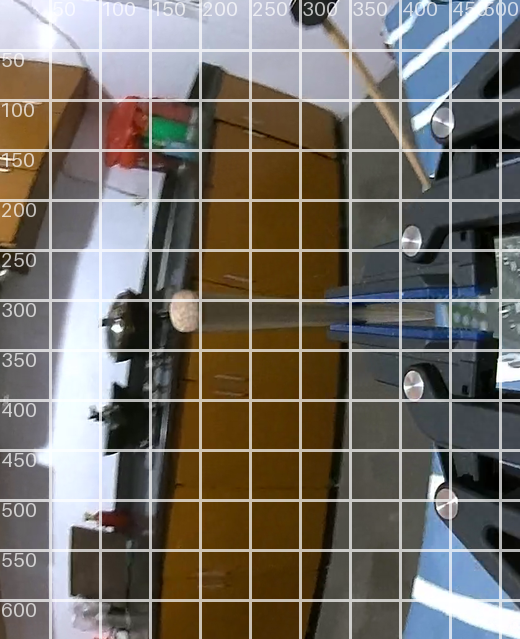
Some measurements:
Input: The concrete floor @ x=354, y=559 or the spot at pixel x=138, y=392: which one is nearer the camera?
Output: The concrete floor @ x=354, y=559
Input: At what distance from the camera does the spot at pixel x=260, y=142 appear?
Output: Approximately 1.67 meters
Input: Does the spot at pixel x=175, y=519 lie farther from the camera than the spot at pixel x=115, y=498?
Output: No
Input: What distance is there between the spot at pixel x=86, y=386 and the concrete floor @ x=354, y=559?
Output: Approximately 1.42 meters
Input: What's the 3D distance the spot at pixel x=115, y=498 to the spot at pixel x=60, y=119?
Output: Approximately 1.88 meters
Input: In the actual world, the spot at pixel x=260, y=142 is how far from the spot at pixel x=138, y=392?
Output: Approximately 1.30 meters
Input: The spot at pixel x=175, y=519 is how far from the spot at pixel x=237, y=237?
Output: Approximately 1.10 meters
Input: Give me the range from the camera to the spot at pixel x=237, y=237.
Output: Approximately 1.52 meters
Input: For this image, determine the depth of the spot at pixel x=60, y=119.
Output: Approximately 1.52 meters
